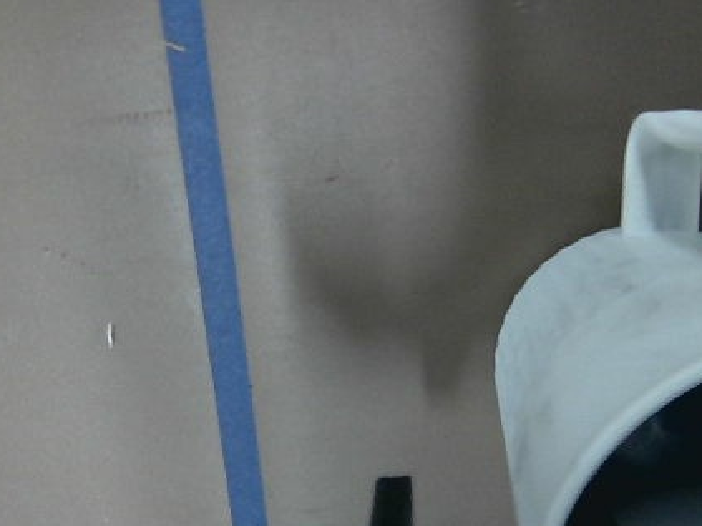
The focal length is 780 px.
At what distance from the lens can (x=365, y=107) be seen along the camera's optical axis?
19.2 centimetres

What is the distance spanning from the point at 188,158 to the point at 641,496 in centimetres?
14.1

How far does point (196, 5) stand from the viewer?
188mm

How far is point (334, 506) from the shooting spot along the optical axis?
0.738ft

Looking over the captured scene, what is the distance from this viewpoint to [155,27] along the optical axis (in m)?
0.190

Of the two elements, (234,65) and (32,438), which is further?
(32,438)

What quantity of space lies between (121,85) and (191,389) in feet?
0.268

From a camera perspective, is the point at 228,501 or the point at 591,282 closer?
the point at 591,282

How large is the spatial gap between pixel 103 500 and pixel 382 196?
12.0cm

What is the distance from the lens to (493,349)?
0.208m

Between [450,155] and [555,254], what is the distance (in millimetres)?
38

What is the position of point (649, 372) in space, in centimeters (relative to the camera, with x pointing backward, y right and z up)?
(-12.4, 4.9, -1.8)

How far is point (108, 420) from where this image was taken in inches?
8.71

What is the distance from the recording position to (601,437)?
0.121 m

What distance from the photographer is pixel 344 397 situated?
21.5cm

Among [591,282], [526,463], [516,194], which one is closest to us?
[526,463]

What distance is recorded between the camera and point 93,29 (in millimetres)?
191

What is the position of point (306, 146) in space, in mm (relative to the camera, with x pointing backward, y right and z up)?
(-196, -11, 29)

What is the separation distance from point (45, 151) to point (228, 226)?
0.048 metres

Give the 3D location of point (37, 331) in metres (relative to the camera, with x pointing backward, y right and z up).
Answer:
(-0.215, -0.083, -0.018)

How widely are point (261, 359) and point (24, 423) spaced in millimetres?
70

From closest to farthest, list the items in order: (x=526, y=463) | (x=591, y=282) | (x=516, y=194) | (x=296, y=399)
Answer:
(x=526, y=463)
(x=591, y=282)
(x=516, y=194)
(x=296, y=399)

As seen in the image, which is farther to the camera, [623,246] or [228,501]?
[228,501]
